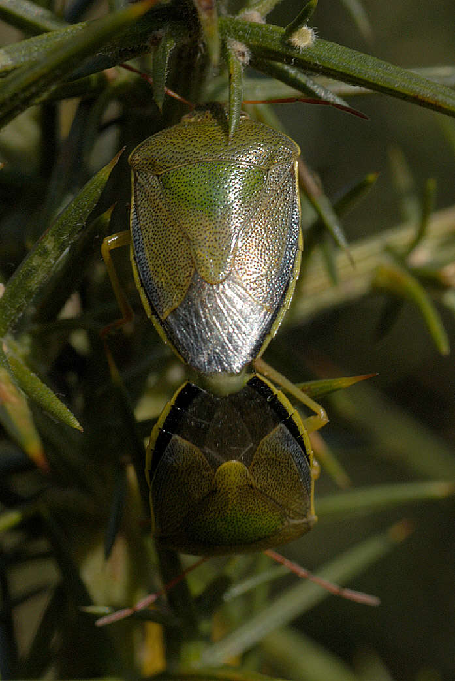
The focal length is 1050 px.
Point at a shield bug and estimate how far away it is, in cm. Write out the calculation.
Position in the image: (213, 237)
Endpoints: (213, 373), (215, 105)
Apparent size = sqrt((215 - 213)^2 + (373 - 105)^2) = 268 px
Real size ≈ 1.1 cm
Depth = focal length * real size / apparent size = 1050 * 1.1 / 268 = 4.3 cm
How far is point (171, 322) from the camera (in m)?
0.04
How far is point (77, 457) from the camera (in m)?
0.05
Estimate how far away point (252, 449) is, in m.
0.04
